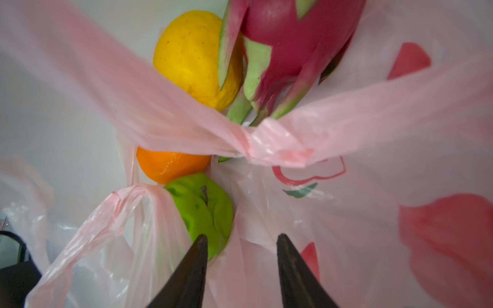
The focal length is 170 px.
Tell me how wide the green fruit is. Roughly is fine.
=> To grasp the green fruit, the gripper must open about 45 millimetres.
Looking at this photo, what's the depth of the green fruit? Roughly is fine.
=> The green fruit appears at a camera distance of 140 millimetres.
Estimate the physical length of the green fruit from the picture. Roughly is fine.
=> The span of the green fruit along its longest direction is 66 millimetres.
